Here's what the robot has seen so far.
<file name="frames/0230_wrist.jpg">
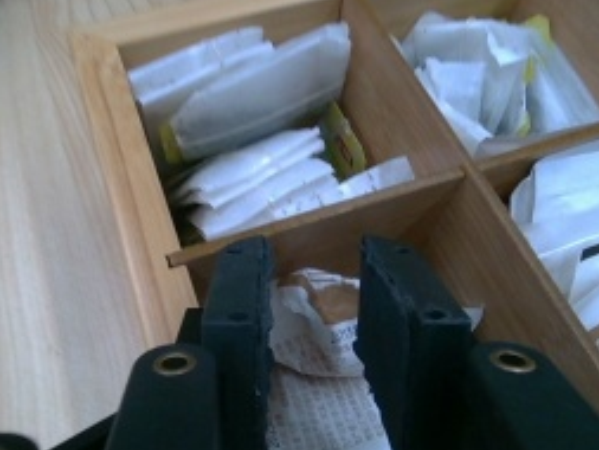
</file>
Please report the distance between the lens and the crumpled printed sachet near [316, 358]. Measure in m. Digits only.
0.129
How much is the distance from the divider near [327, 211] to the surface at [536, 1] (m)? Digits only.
0.118
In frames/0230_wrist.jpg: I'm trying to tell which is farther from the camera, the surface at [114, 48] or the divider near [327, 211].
surface at [114, 48]
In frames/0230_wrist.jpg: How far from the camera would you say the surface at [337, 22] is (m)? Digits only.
0.156
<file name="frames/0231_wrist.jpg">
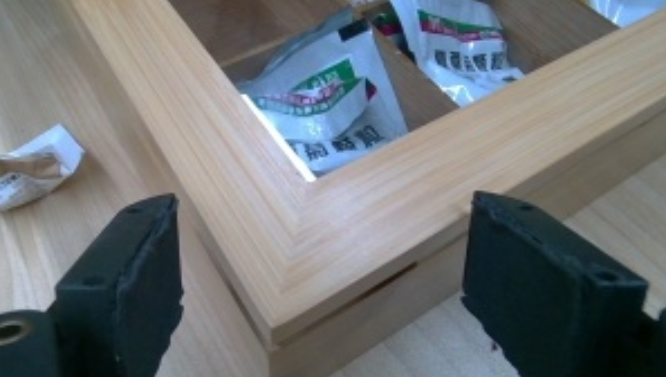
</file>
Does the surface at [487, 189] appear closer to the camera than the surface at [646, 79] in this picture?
Yes
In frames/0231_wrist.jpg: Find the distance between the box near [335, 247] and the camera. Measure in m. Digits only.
0.100
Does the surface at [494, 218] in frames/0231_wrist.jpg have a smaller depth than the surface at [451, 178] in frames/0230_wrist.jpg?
Yes
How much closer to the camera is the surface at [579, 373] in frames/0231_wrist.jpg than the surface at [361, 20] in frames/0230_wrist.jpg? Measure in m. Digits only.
0.073
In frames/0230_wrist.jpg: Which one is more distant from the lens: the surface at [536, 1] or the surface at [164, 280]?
surface at [536, 1]
